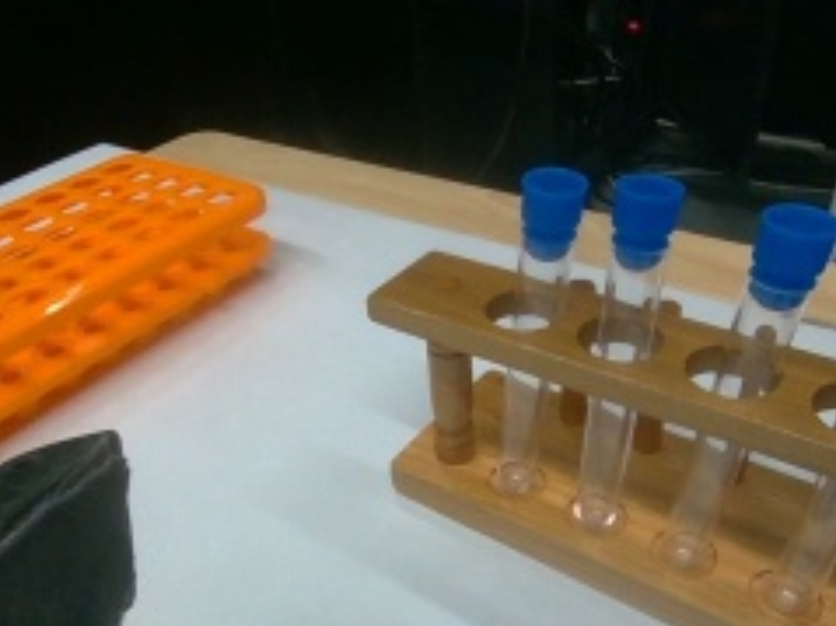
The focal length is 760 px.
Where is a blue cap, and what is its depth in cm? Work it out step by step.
Position in the image: (554, 187)
Endpoints: (554, 169), (554, 257)
Apparent size = 257 - 169 = 88 px
Real size ≈ 2.3 cm
Depth = focal length * real size / apparent size = 760 * 2.3 / 88 = 19.9 cm
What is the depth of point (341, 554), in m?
0.265
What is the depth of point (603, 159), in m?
1.878
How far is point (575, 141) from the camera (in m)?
1.760
